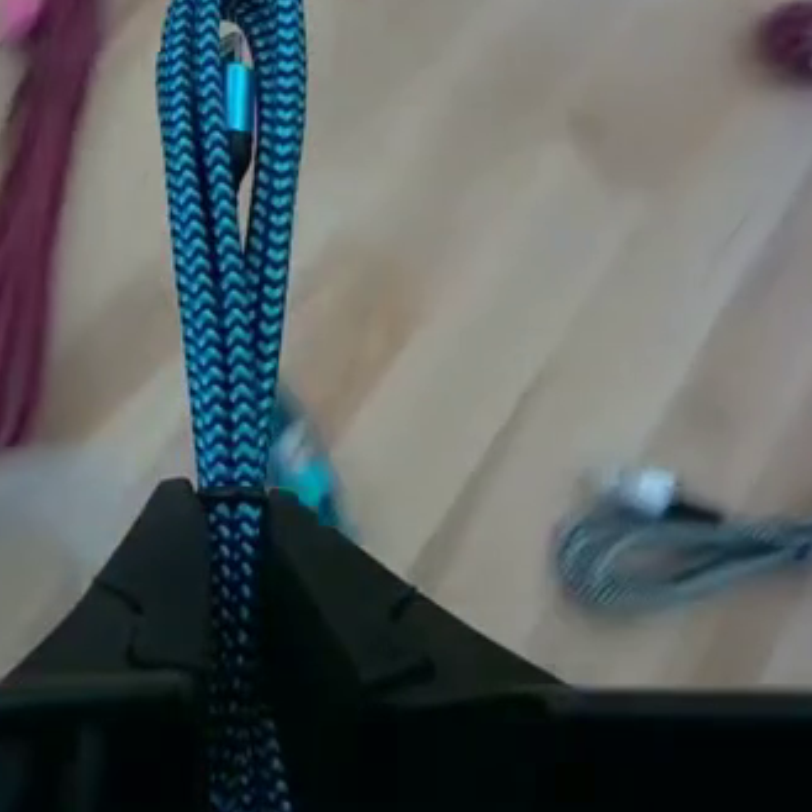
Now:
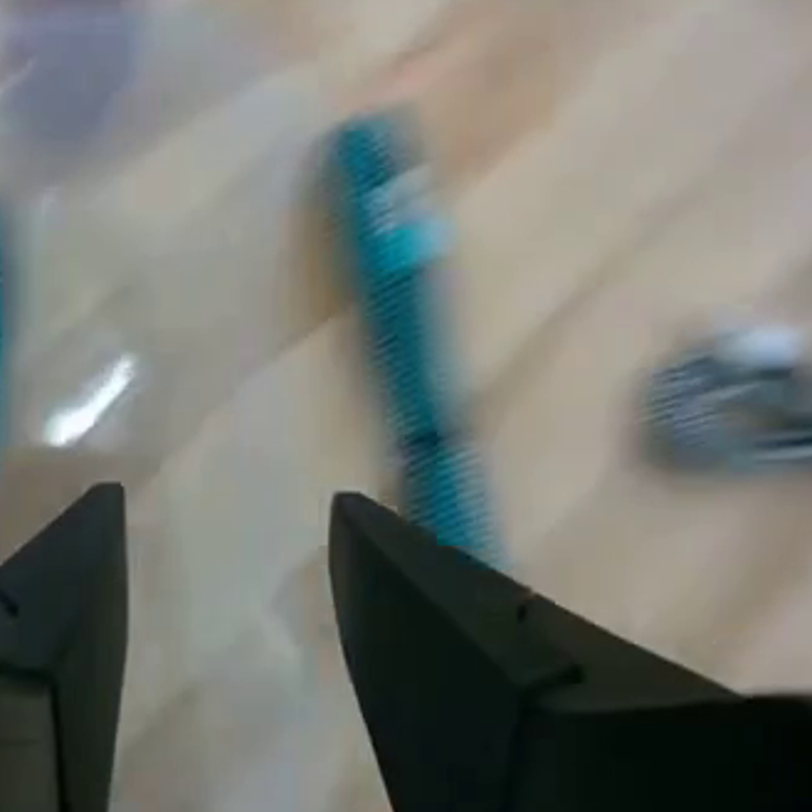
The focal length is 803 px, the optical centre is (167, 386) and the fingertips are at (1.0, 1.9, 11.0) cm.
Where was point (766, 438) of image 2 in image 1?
[672, 569]
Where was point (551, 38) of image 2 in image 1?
[399, 273]
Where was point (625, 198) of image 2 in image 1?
[498, 385]
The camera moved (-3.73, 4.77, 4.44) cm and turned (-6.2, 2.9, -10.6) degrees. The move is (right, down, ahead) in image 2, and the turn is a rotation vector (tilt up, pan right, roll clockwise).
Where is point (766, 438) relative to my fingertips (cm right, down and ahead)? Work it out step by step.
In image 1: (672, 569)
Lens distortion: small
Without the rotation = (672, 569) rotated by (6.2, -2.9, 10.6) degrees = (574, 557)
Parallax in x = 574 − 766 = -192 px
Pixels from centre = 574 − 167 = 407 px
Depth = (focal length × move right − pixels from centre × move ahead) / parallax = (803 × (-3.73) − 407 × 4.44) / (-192) = (-2995.19 − 1807.08) / (-192) = -4802.27 / (-192) = 25.0 cm
Right of the camera ≈ 18.9 cm
Down from the camera ≈ 1.7 cm
From the fingertips = (right, down, depth) − fingertips = (18.9, 1.7, 25.0) − (1.0, 1.9, 11.0) = (17.9, -0.2, 14.0) cm
Between the fingers? no
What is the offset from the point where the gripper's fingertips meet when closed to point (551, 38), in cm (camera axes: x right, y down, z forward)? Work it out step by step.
In image 1: (399, 273)
Lens distortion: small
Without the rotation = (399, 273) rotated by (6.2, -2.9, 10.6) degrees = (384, 227)
Parallax in y = 227 − 38 = 189 px
Pixels from centre = 227 − 386 = -159 px
Depth = (focal length × move down − pixels from centre × move ahead) / parallax = (803 × 4.77 − (-159) × 4.44) / 189 = (3830.31 − (-705.96)) / 189 = 4536.27 / 189 = 24.0 cm
Right of the camera ≈ 11.6 cm
Down from the camera ≈ -10.5 cm
From the fingertips = (right, down, depth) − fingertips = (11.6, -10.5, 24.0) − (1.0, 1.9, 11.0) = (10.6, -12.4, 13.0) cm
Between the fingers? no
